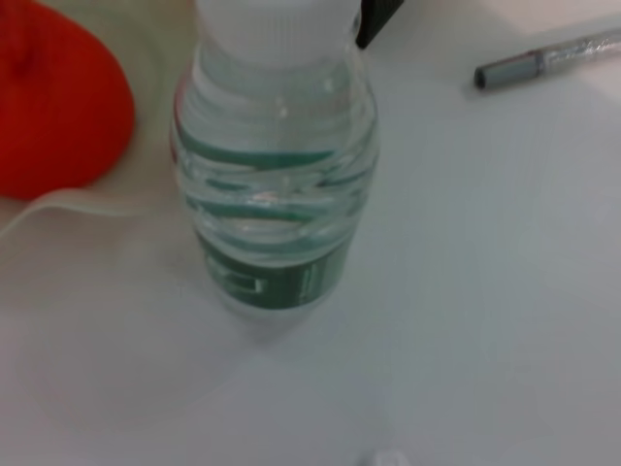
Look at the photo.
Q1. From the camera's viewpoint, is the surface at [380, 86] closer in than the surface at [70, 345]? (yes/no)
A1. no

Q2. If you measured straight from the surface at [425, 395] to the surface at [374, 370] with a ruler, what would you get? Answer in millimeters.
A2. 23

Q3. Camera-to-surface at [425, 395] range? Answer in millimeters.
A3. 248

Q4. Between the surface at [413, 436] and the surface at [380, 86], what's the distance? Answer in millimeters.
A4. 171

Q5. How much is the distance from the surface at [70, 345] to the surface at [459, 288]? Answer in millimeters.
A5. 169

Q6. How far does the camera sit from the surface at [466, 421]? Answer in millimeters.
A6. 245

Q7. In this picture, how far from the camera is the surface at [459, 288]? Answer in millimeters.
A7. 266

